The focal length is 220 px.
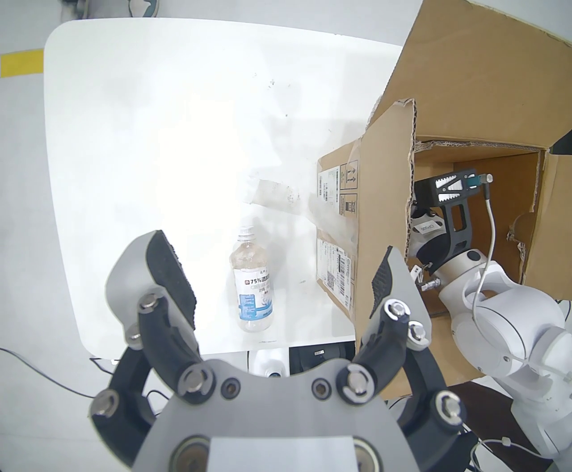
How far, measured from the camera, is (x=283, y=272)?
421 millimetres

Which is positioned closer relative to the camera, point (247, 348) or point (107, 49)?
point (107, 49)

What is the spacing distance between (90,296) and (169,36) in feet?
1.519

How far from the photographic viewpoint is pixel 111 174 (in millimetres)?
340

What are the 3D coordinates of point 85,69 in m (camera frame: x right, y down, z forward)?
(-0.306, -0.266, 0.304)

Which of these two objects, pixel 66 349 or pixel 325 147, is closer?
pixel 325 147

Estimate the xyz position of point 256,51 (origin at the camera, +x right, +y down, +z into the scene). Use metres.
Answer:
(-0.037, -0.308, 0.337)

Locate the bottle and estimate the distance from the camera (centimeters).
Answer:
[250,286], 35.1 centimeters

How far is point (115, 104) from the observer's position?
32.1cm

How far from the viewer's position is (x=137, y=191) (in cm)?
35.2

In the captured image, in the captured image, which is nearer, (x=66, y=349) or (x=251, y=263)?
(x=251, y=263)

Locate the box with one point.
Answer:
[343,232]

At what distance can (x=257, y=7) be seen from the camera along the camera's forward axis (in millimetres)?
810

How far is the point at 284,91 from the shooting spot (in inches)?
14.01

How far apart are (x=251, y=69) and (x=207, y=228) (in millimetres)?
277

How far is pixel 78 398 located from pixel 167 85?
5.084 ft

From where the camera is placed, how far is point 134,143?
33.7 centimetres

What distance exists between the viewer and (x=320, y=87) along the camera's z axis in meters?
0.363

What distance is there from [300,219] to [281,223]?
0.037 metres
